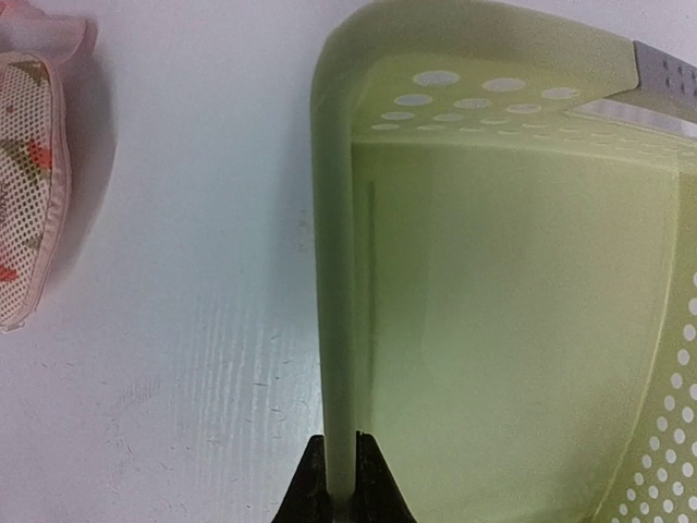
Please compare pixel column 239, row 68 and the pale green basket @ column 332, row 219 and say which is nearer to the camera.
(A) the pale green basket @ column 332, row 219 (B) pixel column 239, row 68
A
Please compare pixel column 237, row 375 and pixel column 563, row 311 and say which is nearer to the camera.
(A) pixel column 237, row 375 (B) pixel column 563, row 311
B
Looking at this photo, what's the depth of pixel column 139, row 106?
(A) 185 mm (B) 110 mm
A
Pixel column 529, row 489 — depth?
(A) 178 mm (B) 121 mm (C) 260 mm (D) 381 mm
A
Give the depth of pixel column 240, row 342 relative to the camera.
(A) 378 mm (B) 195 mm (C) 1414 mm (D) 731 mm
B
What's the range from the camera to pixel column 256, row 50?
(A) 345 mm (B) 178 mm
B
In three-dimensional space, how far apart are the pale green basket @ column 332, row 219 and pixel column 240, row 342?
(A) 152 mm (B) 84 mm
A
